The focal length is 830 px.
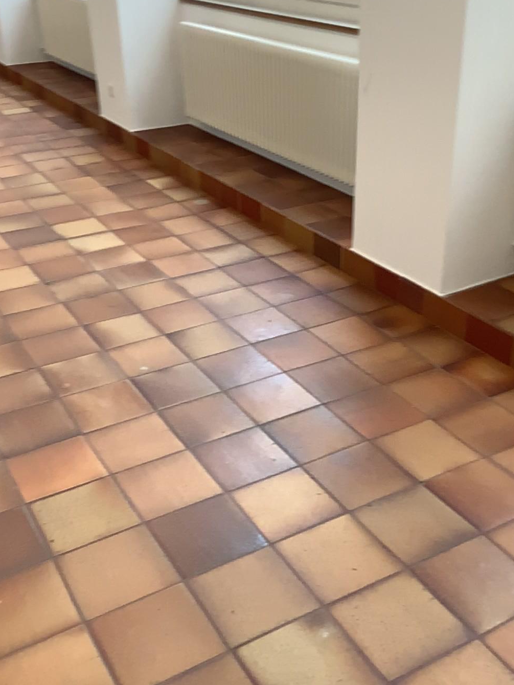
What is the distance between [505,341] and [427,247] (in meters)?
0.50

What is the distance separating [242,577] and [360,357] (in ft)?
3.91

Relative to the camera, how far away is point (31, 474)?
2.46 metres

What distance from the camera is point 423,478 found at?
2.40 metres

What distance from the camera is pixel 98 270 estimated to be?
12.6 feet

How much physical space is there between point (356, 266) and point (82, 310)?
1.23 meters

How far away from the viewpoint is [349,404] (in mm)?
2763

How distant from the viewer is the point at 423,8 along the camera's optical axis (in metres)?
2.93

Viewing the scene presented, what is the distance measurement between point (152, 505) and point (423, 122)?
1750mm

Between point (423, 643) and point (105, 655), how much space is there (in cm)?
71

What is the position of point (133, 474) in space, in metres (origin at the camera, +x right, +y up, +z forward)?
(-0.36, -0.39, 2.45)

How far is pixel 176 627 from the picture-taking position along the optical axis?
1918 mm

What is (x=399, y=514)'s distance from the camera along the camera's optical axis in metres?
2.26

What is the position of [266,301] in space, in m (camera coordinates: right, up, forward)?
(0.04, 0.17, 3.50)

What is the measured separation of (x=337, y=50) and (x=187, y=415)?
2.35 m

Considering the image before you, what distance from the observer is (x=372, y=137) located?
127 inches

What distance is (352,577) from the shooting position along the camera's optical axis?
205cm

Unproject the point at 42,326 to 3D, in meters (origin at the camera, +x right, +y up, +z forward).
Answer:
(-0.85, 0.07, 3.35)
